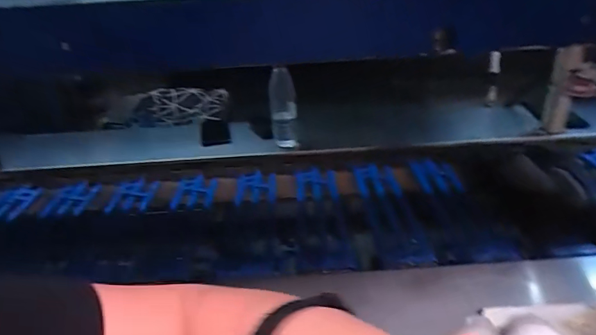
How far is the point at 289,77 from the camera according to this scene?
104.1 centimetres

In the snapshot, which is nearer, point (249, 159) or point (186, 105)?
point (249, 159)

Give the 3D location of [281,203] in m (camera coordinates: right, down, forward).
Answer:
(-0.043, 0.094, 1.099)

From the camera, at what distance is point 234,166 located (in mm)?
1055

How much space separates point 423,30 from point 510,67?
1.043 metres

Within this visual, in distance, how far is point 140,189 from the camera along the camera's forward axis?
3.266 feet

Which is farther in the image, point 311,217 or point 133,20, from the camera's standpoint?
point 311,217

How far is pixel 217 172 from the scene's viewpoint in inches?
41.45

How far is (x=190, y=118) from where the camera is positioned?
1.628 metres

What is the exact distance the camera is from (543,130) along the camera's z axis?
1096 mm

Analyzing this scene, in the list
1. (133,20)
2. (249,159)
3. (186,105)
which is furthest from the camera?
(186,105)

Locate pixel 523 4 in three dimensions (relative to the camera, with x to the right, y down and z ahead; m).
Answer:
(0.252, -0.182, 0.464)

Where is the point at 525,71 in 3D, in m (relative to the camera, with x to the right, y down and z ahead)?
(0.781, -0.329, 1.432)

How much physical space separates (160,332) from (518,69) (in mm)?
1508

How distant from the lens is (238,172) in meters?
1.068

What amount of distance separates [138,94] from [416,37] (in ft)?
4.778

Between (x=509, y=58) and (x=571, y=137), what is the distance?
446 mm

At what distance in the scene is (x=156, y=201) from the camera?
1.093 meters

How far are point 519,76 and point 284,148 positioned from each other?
36.82 inches

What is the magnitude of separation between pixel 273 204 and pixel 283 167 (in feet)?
0.365

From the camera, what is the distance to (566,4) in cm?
46.1

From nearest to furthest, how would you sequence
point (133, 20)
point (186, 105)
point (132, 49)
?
point (133, 20) < point (132, 49) < point (186, 105)

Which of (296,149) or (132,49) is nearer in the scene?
(132,49)
